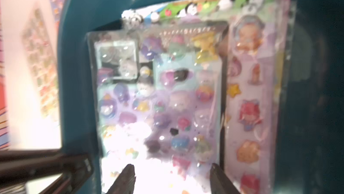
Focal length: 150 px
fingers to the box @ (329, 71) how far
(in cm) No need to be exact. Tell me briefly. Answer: The box @ (329, 71) is located 11 centimeters from the end effector's fingertips.
